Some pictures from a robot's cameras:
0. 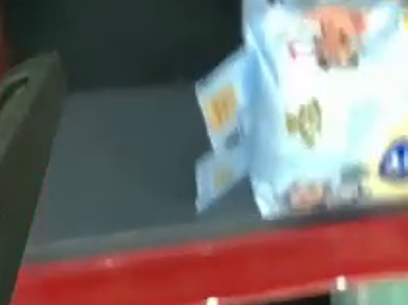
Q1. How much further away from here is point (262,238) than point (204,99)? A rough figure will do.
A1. The camera's distance to point (262,238) is greater than its distance to point (204,99) by 0.05 m.

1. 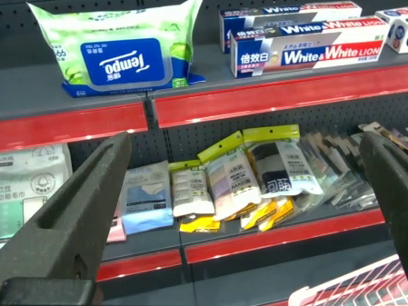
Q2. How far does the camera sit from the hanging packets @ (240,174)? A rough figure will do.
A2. The distance between the lens and the hanging packets @ (240,174) is 0.73 m.

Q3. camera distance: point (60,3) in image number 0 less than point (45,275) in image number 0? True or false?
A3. False.

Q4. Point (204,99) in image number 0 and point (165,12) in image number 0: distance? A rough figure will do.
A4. The vector from point (204,99) in image number 0 to point (165,12) in image number 0 has a length of 0.23 m.

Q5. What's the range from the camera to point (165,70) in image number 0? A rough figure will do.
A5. Seen from the camera, point (165,70) in image number 0 lies at a depth of 0.46 m.

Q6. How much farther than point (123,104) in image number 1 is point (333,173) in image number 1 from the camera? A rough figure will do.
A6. Point (333,173) in image number 1 is more remote from the camera than point (123,104) in image number 1 by 0.33 m.

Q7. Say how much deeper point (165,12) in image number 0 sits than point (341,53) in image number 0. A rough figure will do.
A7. Behind point (341,53) in image number 0, at a greater camera distance, sits point (165,12) in image number 0, by 0.21 m.

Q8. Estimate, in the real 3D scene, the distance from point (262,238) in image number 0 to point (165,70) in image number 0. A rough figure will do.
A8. Taking depth into account, point (262,238) in image number 0 and point (165,70) in image number 0 are 0.16 m apart.

